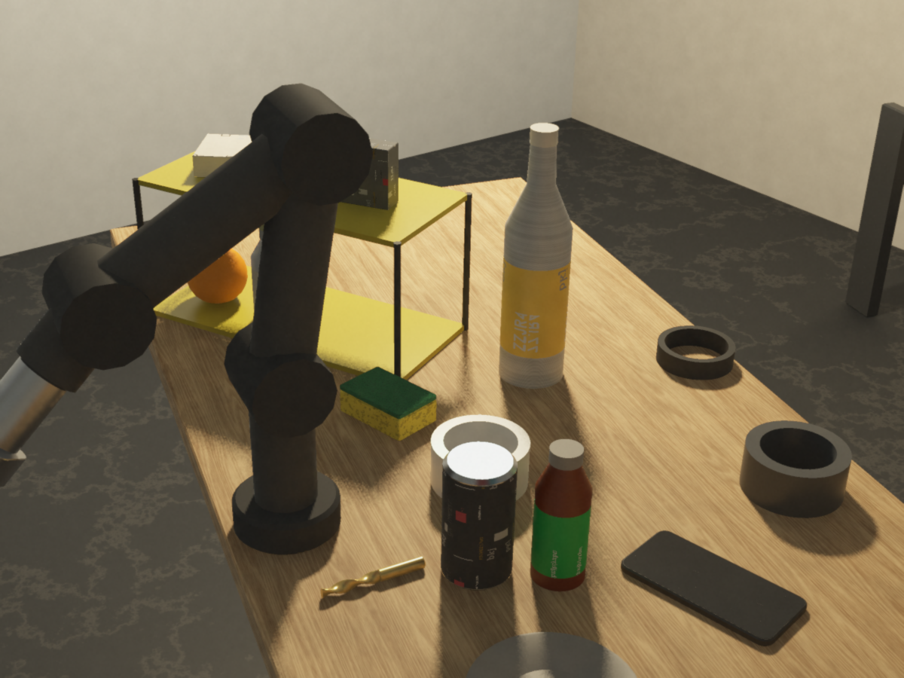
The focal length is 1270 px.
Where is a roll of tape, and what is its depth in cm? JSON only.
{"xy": [793, 484], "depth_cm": 123.4}
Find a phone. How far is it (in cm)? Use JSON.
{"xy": [715, 587], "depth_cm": 114.2}
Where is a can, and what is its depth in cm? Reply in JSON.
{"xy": [477, 515], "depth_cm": 110.0}
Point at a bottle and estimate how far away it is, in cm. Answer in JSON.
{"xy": [561, 519], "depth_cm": 110.8}
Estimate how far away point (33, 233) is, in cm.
365.4
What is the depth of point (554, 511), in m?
1.106
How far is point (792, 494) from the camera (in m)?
1.240
